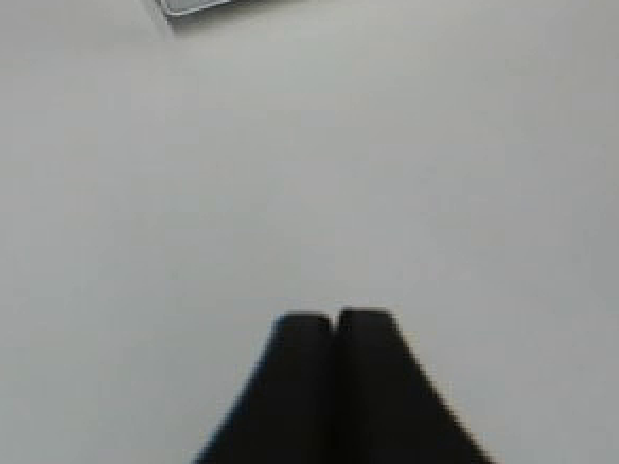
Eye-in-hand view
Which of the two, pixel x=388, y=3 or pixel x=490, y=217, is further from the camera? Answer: pixel x=388, y=3
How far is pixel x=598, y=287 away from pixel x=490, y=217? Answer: approximately 0.044 m
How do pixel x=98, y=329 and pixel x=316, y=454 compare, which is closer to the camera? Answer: pixel x=316, y=454
